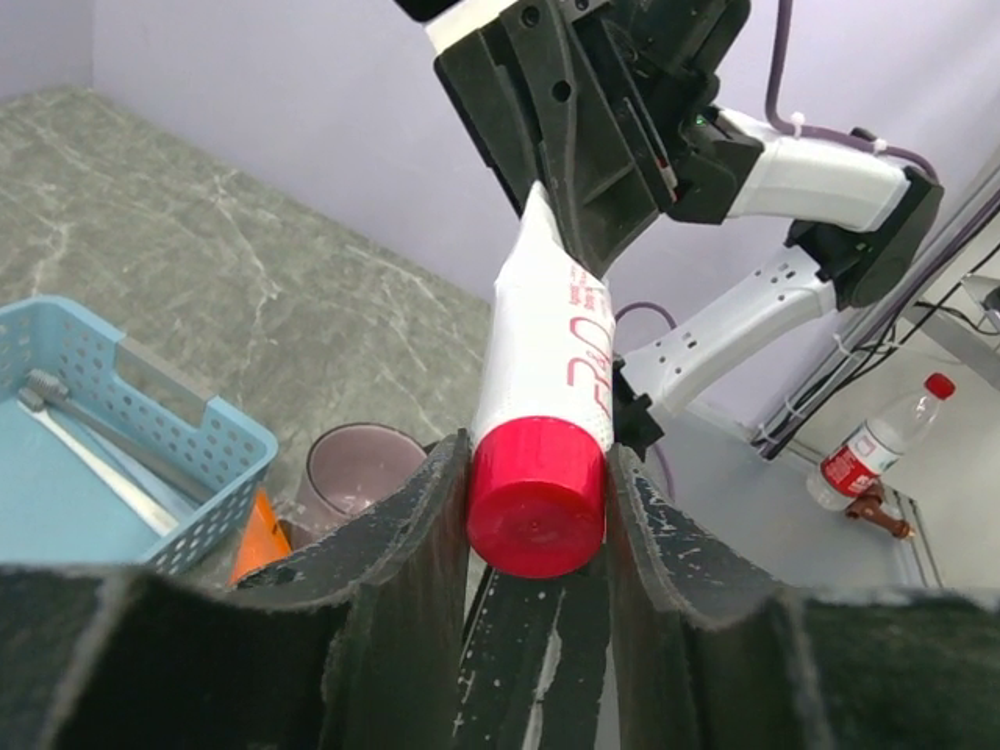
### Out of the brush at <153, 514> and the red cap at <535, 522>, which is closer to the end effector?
The red cap

